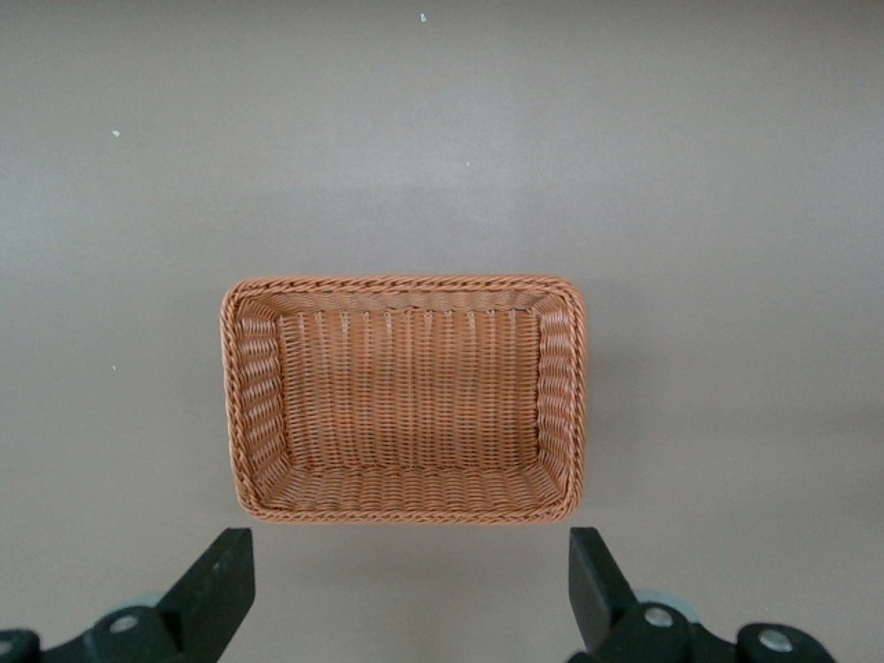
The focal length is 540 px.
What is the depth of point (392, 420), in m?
0.569
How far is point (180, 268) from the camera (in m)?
0.547
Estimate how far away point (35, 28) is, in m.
0.515
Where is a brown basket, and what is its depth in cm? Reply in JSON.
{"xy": [406, 399], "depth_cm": 56.6}
